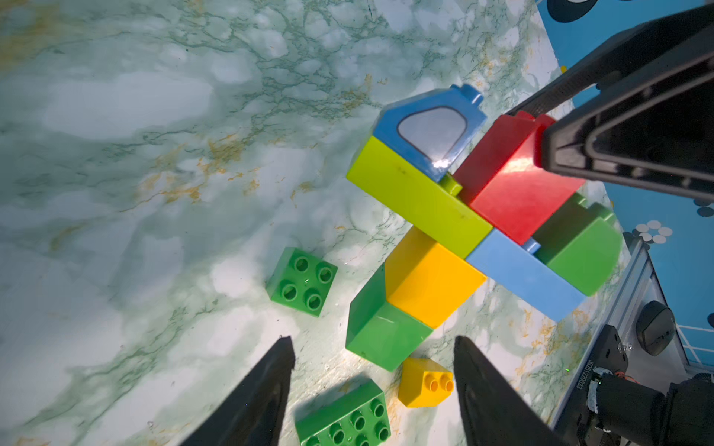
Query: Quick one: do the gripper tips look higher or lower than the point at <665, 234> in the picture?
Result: lower
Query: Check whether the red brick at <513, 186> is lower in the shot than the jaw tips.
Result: no
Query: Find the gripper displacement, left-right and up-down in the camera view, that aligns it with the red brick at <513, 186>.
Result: right 6.0 cm; up 4.9 cm
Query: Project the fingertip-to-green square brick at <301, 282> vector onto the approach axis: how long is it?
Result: roughly 5.6 cm
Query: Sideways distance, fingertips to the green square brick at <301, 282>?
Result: left 4.1 cm
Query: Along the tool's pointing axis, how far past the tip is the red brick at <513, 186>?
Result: roughly 3.4 cm
